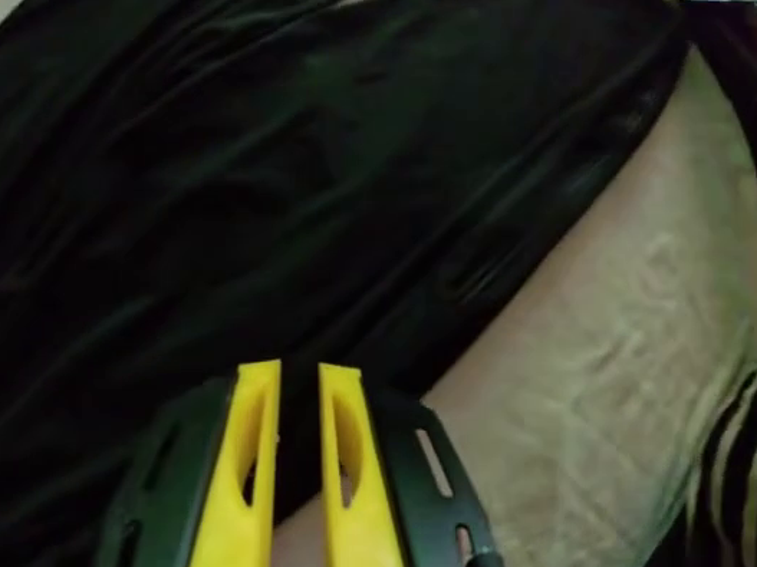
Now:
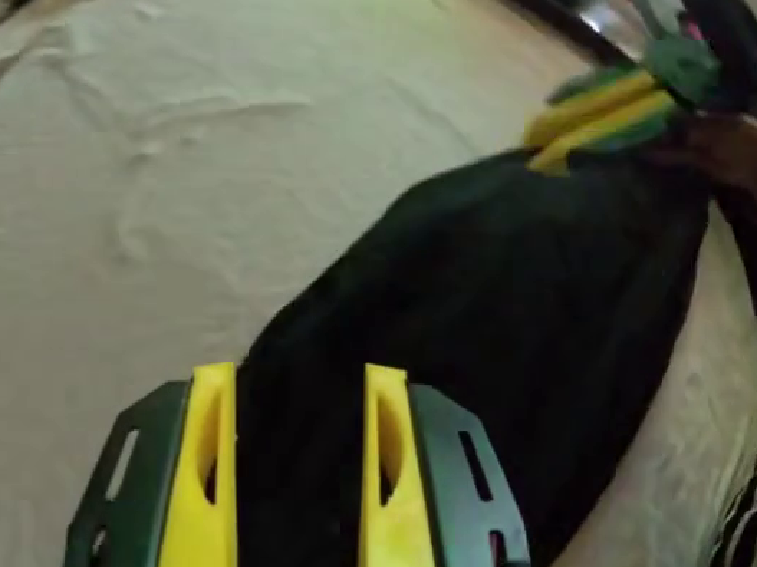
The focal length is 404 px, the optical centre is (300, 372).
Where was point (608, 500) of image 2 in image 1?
[498, 392]
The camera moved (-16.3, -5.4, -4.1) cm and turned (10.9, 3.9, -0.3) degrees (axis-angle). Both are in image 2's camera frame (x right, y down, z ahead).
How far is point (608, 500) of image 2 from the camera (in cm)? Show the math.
In image 1: (498, 392)
Lens distortion: too large to triangulate
Depth by eye ≈ 29.2 cm
